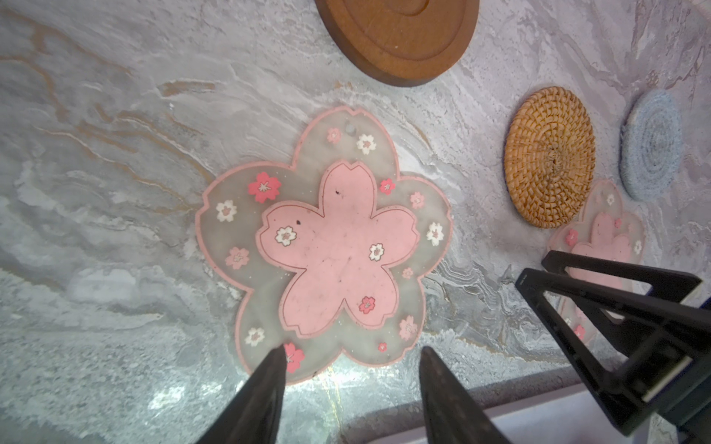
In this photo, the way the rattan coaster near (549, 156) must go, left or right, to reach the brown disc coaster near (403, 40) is left.
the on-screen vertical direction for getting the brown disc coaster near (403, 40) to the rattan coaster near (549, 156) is down
